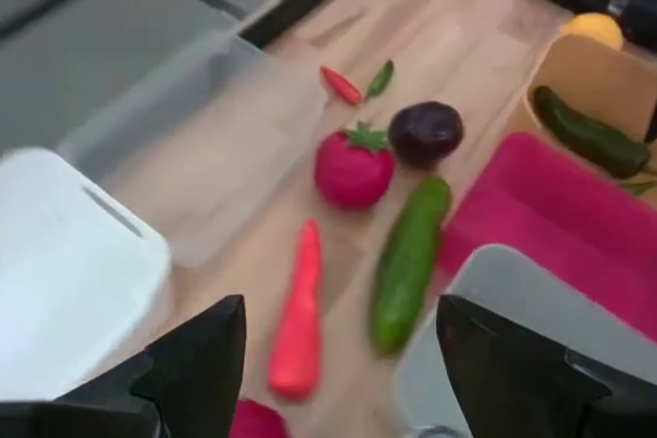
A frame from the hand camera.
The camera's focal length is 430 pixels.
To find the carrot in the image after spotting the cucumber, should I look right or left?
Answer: left
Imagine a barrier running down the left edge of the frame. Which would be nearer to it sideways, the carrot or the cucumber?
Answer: the carrot
